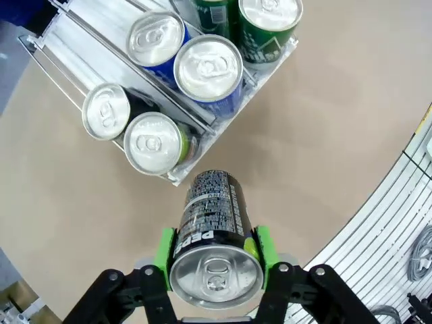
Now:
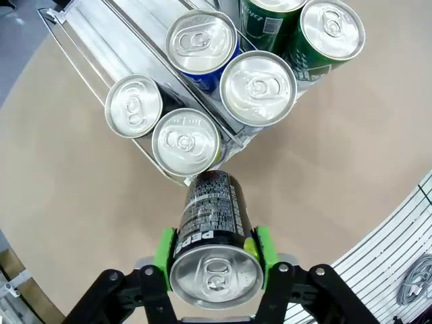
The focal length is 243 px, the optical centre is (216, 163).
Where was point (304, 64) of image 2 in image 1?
[253, 44]
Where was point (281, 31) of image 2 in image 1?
[230, 19]
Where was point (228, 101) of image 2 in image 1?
[184, 85]
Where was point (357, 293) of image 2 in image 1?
[364, 275]
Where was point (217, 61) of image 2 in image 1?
[170, 51]
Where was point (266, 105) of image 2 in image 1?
[216, 81]
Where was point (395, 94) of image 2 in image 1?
[362, 66]
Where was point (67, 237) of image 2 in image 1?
[66, 250]
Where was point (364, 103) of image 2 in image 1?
[331, 78]
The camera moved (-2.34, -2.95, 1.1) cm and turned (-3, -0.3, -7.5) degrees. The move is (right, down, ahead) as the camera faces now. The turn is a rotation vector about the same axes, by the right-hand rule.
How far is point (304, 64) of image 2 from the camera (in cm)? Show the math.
In image 1: (253, 44)
Lens distortion: too large to triangulate
Depth ≈ 18.5 cm
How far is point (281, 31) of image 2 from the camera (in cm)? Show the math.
In image 1: (230, 19)
Lens distortion: too large to triangulate
Depth ≈ 17.9 cm
